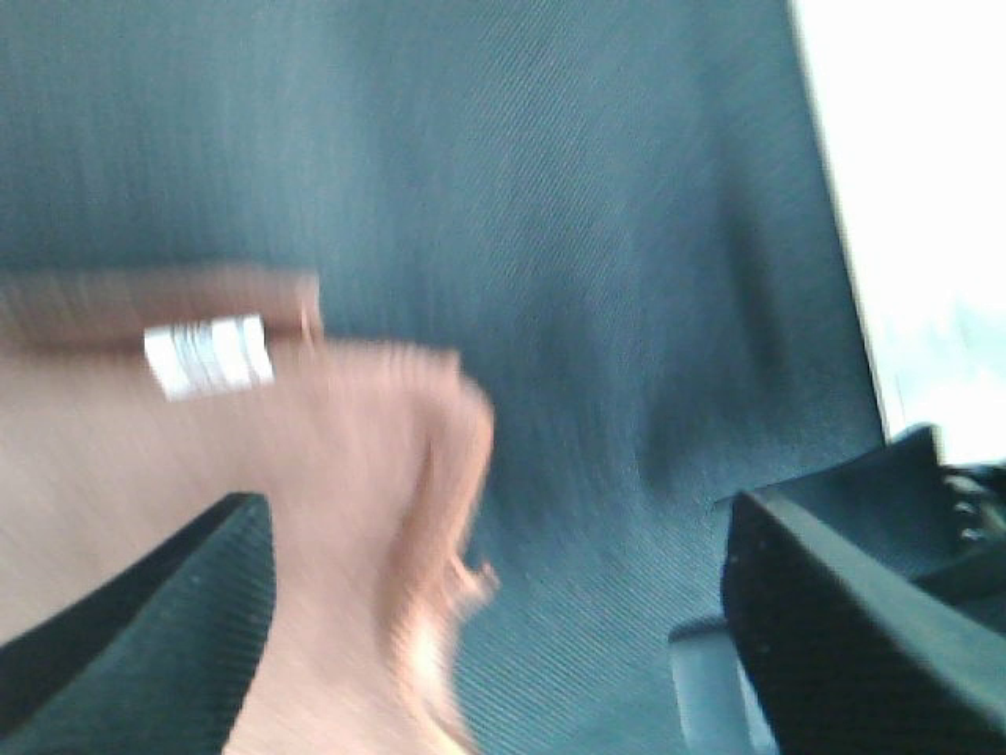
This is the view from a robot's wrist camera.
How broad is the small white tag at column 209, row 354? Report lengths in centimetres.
1.8 cm.
